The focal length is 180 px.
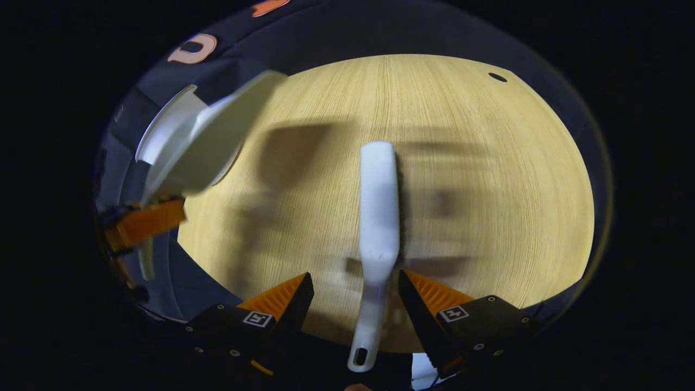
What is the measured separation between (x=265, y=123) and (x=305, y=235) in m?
0.310

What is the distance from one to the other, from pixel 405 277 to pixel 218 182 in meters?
0.420

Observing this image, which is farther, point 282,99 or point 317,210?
point 282,99

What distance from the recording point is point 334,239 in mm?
192

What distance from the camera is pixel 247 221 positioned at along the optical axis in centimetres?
24.7

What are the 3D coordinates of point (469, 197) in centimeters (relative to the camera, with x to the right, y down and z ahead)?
(13.1, -0.3, 15.6)

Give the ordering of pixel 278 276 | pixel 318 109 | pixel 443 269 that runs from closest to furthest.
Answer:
pixel 443 269 < pixel 278 276 < pixel 318 109

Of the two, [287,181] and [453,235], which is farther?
[287,181]

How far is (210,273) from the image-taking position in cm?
25.1

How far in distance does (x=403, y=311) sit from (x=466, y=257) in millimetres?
91

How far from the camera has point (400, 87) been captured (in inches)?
9.42

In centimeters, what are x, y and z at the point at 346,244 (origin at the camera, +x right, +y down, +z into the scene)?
(-0.3, 5.6, 18.6)

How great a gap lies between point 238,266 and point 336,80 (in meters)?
0.471

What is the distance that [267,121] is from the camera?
0.329m

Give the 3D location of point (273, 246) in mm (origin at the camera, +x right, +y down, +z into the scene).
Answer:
(-104, 73, 216)

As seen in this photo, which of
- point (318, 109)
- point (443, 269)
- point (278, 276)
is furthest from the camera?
point (318, 109)

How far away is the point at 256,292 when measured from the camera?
0.203 metres

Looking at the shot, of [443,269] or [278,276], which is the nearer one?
[443,269]

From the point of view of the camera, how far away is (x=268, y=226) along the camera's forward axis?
22.9 centimetres

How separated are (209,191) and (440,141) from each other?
1.595ft

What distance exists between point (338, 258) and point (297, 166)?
0.157 meters

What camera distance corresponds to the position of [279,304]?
87mm

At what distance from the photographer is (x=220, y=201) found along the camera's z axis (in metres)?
0.296
